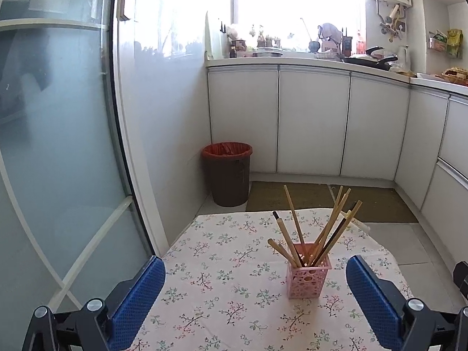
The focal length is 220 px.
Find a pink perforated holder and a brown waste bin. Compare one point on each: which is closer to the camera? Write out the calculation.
Pink perforated holder: pixel (304, 282), depth: about 40.2 cm
Brown waste bin: pixel (225, 161), depth: about 106.6 cm
Comparison: 40.2 < 106.6
Closer: pink perforated holder
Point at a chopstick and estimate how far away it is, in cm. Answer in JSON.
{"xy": [274, 245], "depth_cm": 30.9}
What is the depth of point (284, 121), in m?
1.214
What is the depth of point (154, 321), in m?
0.365
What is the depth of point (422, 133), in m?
0.932
